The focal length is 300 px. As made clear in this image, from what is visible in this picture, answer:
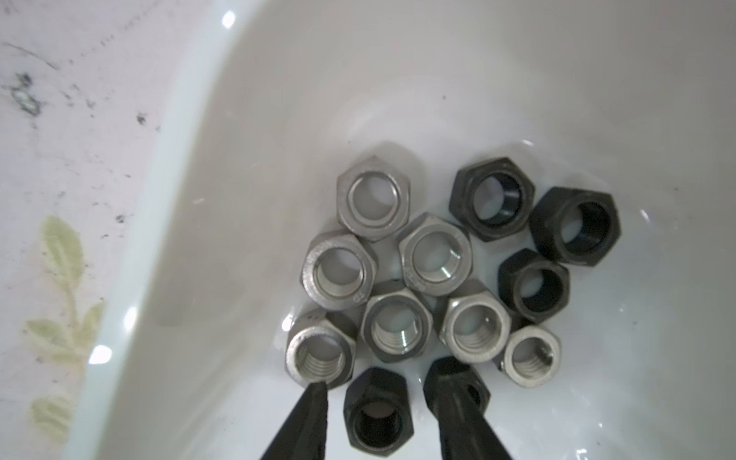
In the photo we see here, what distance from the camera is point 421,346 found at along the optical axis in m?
0.11

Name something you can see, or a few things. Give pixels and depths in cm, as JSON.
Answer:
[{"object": "black nut", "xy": [379, 412], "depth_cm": 11.7}]

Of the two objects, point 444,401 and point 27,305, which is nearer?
point 444,401

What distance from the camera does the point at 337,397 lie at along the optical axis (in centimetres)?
12.2

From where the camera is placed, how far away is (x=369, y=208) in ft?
0.36

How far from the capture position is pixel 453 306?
0.348ft

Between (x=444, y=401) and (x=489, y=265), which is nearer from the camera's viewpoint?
(x=444, y=401)

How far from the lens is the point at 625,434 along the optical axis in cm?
12.4

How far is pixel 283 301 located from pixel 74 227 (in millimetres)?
78

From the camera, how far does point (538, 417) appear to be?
0.12 m

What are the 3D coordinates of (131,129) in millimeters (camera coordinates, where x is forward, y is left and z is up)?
(108, 82, 32)

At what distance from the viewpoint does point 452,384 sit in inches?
3.53

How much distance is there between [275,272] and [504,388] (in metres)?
0.10

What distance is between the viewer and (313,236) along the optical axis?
0.372 ft

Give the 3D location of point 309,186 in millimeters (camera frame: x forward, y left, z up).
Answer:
(111, 21, 15)

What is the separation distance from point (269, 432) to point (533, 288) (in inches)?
4.55

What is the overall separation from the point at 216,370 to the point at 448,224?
0.10 metres
